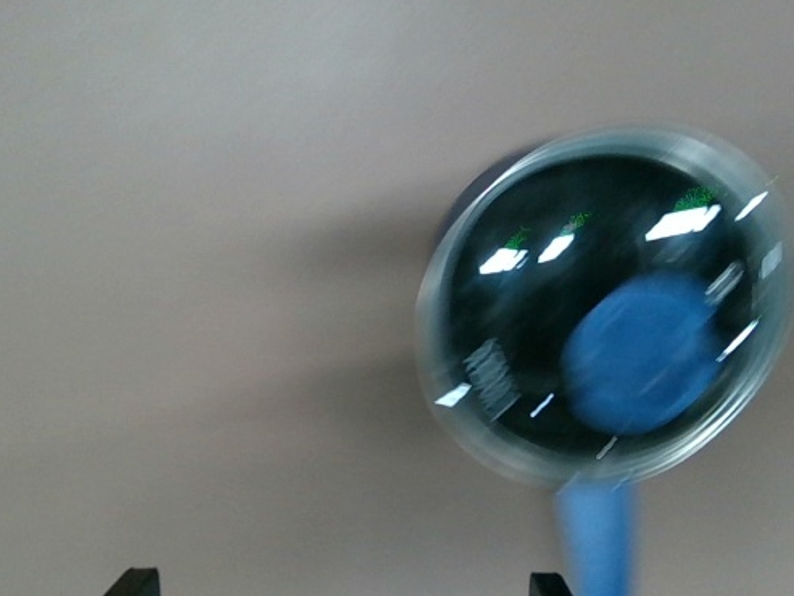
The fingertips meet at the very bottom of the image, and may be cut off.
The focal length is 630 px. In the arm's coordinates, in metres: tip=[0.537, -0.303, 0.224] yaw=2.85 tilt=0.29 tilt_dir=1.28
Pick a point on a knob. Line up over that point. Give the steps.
Knob: at (646, 353)
Going straight down, the gripper lands at: (368, 311)
Gap right in the image ≈ 0.117 m
Gap up in the image ≈ 0.020 m, after correcting for the viewing angle (in raw pixels, the point is below the landing spot)
Image right, in the arm's axes = (cos(yaw), sin(yaw)) = (cos(2.85), sin(2.85)) = (-0.958, 0.287)
Image up, in the arm's axes = (-sin(yaw), cos(yaw)) = (-0.287, -0.958)
Move = gap right × image right + gap up × image up = 0.117 × (-0.958, 0.287) + 0.020 × (-0.287, -0.958) = (-0.118, 0.014) m
Target = tip + move = (0.537, -0.303) + (-0.118, 0.014) = (0.419, -0.289) m
Length of the move = √((-0.118)² + 0.014²) = 0.119 m
Lined up to begin with (within 0.02 m)? 0.119 ≥ 0.02, so no
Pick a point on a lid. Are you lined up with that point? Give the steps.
Lid: at (543, 310)
Going straight down, the gripper lands at: (368, 311)
Gap right in the image ≈ 0.081 m
Gap up in the image ≈ 0.030 m
Image right, in the arm's axes = (cos(yaw), sin(yaw)) = (cos(2.85), sin(2.85)) = (-0.958, 0.287)
Image up, in the arm's axes = (-sin(yaw), cos(yaw)) = (-0.287, -0.958)
Move = gap right × image right + gap up × image up = 0.081 × (-0.958, 0.287) + 0.030 × (-0.287, -0.958) = (-0.086, -0.005) m
Target = tip + move = (0.537, -0.303) + (-0.086, -0.005) = (0.451, -0.308) m
Length of the move = √((-0.086)² + (-0.005)²) = 0.086 m
Lined up (within 0.02 m)? 0.086 ≥ 0.02, so no
